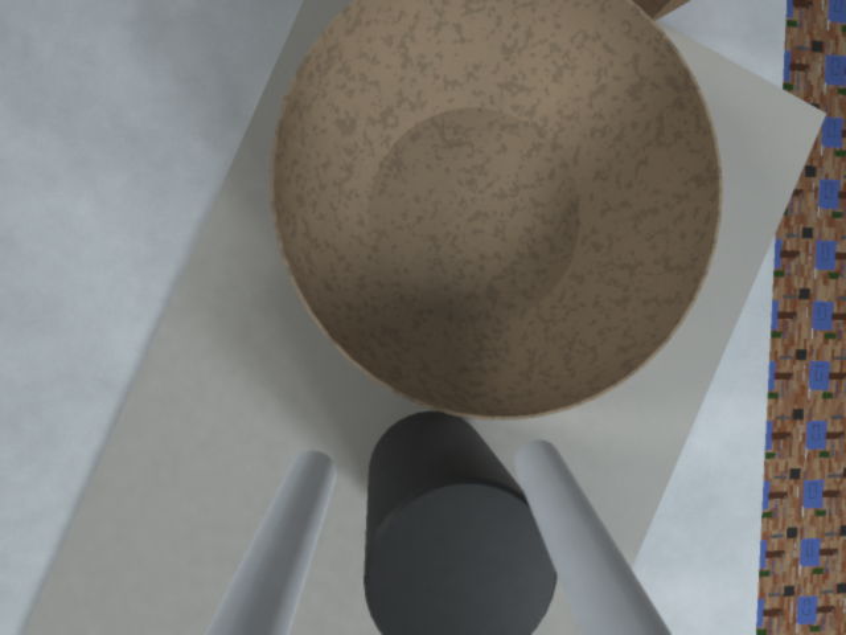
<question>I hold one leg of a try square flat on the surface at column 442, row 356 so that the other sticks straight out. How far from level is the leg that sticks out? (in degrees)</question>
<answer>47</answer>
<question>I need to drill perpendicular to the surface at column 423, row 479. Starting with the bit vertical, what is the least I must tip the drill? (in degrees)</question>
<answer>89</answer>
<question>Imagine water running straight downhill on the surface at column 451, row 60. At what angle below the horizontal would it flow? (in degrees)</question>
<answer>42</answer>
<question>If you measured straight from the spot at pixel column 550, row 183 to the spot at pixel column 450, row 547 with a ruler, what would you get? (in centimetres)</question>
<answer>15.3</answer>
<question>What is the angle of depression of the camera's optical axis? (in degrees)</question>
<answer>84</answer>
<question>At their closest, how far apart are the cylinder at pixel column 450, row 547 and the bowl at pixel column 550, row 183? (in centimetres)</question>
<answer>1.1</answer>
